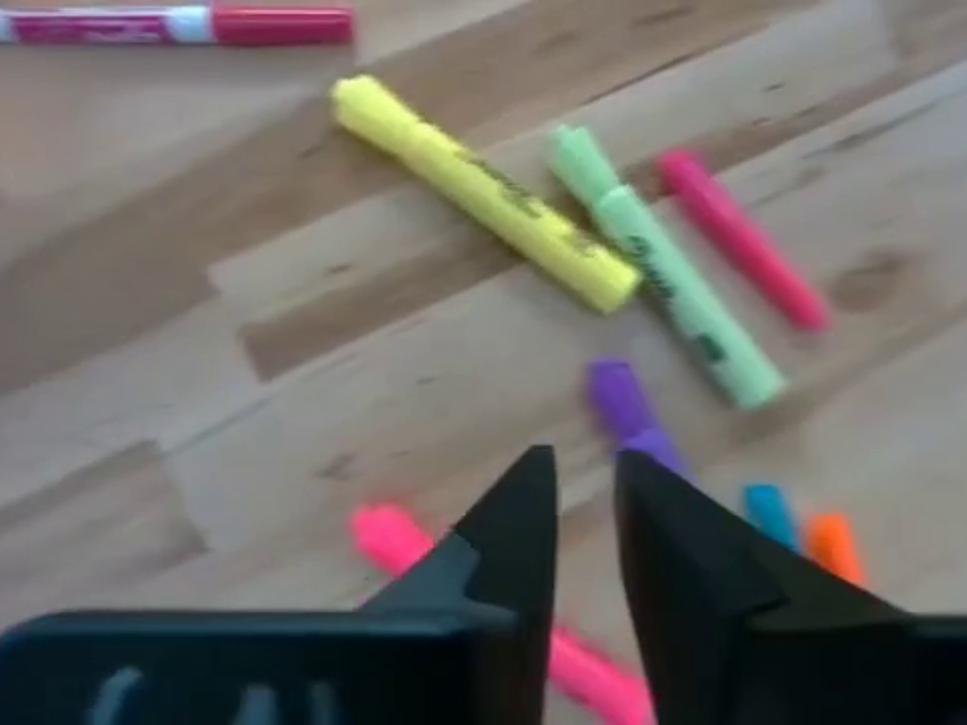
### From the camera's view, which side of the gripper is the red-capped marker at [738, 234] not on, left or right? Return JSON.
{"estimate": "left"}

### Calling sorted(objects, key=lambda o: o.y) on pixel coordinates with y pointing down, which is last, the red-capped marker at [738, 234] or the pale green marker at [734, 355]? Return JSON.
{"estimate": "the pale green marker"}

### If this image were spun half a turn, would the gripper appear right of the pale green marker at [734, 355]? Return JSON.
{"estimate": "yes"}

